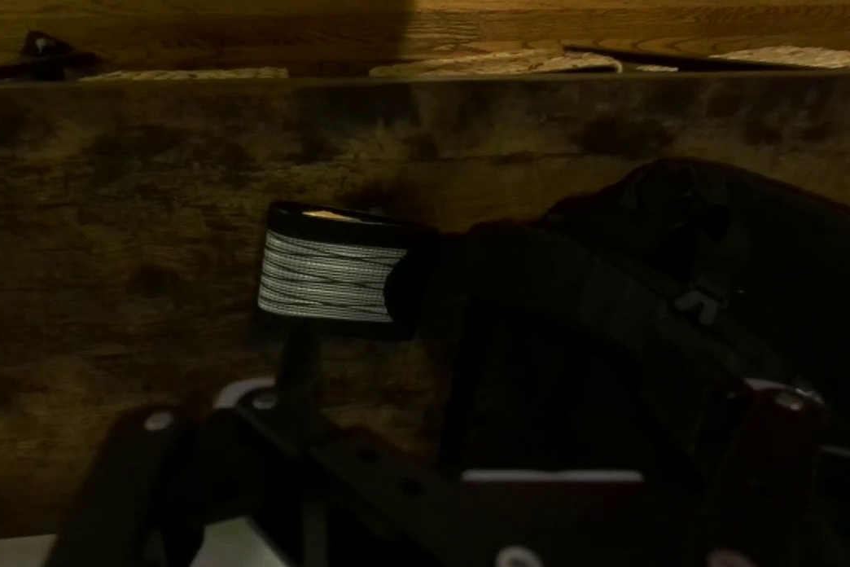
**What length does the wallet near column 333, row 280 have? Answer in millimeters. Roughly is fine.**
117

**For my lab report, what is the width of the wallet near column 333, row 280? Answer in millimeters. Roughly is fine.**
81

**What's the straight distance from the wallet near column 333, row 280 over to the bag near column 694, row 236? Answer in millimeters. Roughly is fine.**
228

